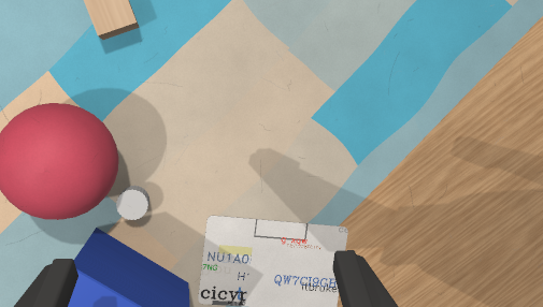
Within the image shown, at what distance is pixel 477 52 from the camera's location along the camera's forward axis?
11.03 inches

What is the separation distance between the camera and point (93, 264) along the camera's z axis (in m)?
0.199

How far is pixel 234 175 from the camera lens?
258 mm

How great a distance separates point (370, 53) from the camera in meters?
0.267

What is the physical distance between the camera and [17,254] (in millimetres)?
237

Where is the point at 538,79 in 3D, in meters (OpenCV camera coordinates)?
(0.163, -0.045, 0.291)

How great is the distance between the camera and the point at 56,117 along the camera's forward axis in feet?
0.630

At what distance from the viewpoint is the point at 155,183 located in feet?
0.816

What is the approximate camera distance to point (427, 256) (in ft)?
0.947

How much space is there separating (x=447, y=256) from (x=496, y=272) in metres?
0.036

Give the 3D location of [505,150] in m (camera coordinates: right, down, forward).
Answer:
(0.145, -0.001, 0.292)

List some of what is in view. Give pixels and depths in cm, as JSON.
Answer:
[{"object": "ball", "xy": [55, 161], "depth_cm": 18.4}, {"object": "cap", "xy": [132, 203], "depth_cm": 23.5}, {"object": "card", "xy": [270, 264], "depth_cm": 26.7}]
